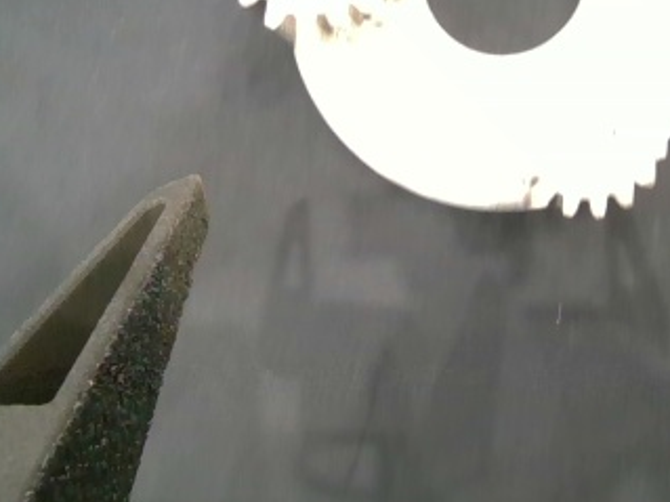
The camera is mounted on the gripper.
(1) What is the depth separation between the plate at 608,80 and the spot at 183,322, the farther of the two?
Solution: 5.1cm
(2) Give me the direct distance from the spot at 353,446 to the spot at 419,198.
Solution: 8.7cm
(3) So is the spot at 419,198 further from the camera than 50cm, would you say? Answer yes or no.
Solution: No
(4) How far does the camera sit from the spot at 353,446?
Solution: 23.5cm
(5) distance the plate at 608,80 and the spot at 253,416
Solution: 16.0cm
